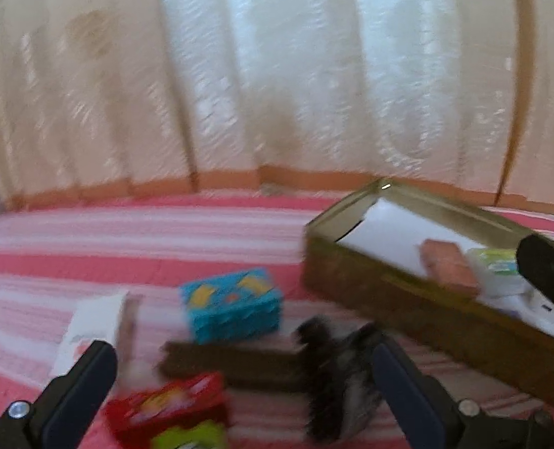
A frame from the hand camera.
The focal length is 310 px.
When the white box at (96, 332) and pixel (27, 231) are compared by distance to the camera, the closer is the white box at (96, 332).
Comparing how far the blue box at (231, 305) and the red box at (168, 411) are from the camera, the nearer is the red box.
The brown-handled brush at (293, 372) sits 6.4 inches from the camera.
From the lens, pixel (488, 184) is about 17.3 inches away.
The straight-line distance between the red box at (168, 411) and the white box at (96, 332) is 3.2 inches.
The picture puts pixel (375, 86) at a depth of 15.2 inches.
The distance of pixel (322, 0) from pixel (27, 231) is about 19.7 inches.
